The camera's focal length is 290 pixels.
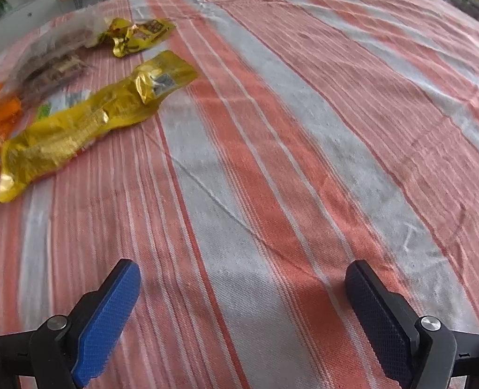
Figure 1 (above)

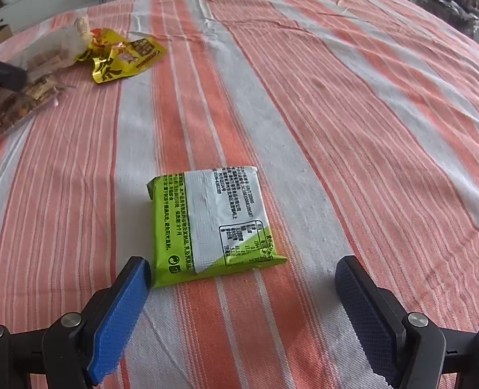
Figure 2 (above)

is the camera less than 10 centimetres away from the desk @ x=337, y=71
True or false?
False.

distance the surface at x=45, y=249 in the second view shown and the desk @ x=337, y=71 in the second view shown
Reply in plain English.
Around 24.9 centimetres, point to point.

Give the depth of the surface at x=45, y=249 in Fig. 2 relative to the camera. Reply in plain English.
I'd say 12.9 centimetres.

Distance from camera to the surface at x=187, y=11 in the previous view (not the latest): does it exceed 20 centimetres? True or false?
True.

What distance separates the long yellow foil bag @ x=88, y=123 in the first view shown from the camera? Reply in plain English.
The camera is 18.1 centimetres from the long yellow foil bag @ x=88, y=123 in the first view shown.

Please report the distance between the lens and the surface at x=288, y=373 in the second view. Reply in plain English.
I'd estimate 9.7 centimetres.

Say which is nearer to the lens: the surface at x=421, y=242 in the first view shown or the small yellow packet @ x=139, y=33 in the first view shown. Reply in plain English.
That would be the surface at x=421, y=242 in the first view shown.

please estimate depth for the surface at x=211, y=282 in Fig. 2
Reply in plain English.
It's roughly 12.0 centimetres from the lens.

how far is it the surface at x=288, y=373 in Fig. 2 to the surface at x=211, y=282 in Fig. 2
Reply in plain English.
5.1 centimetres

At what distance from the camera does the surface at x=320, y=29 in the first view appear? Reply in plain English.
Close to 26.3 centimetres.

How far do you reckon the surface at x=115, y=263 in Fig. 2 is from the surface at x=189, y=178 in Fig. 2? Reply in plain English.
They're about 5.5 centimetres apart.

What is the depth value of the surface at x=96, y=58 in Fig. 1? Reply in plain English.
Looks like 27.8 centimetres.

